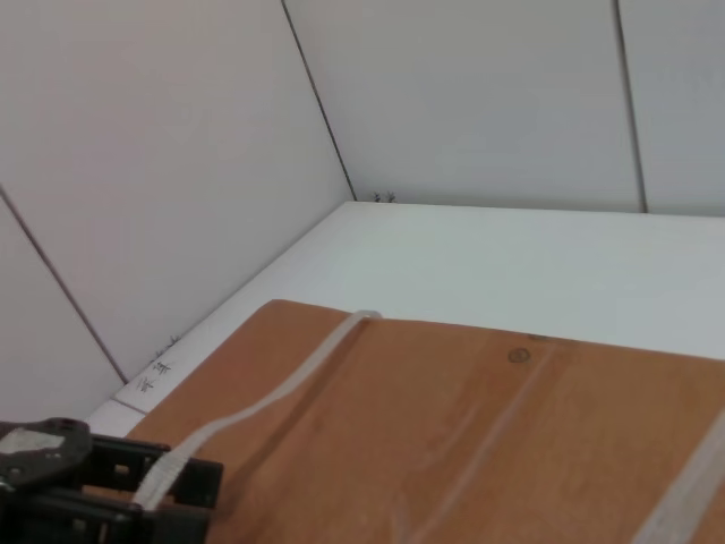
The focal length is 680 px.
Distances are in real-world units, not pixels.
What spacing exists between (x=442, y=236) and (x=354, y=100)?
23.6cm

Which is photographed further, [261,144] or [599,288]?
[261,144]

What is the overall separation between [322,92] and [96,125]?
0.321 meters

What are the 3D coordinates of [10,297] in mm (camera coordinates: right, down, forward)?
(-376, 25, 725)

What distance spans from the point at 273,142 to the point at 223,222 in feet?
0.443

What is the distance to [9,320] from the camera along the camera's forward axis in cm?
72.7

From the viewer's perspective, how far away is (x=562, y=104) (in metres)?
0.733

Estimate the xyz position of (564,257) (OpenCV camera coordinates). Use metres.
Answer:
(0.202, -0.016, 0.715)

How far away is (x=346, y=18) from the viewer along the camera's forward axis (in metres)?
0.862

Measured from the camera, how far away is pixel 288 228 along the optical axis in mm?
981

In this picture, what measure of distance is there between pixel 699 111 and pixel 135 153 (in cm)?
60.0

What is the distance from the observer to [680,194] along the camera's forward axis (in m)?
0.704

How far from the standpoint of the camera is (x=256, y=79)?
909 millimetres

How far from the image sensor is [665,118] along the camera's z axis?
0.671m

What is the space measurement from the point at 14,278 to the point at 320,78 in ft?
1.538

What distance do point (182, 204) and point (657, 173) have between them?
54.7cm

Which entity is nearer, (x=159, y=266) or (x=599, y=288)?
(x=599, y=288)

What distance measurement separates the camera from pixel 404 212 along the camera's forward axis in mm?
946

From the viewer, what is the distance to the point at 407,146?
3.008 feet

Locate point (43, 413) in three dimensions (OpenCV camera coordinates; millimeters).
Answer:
(-360, 154, 763)
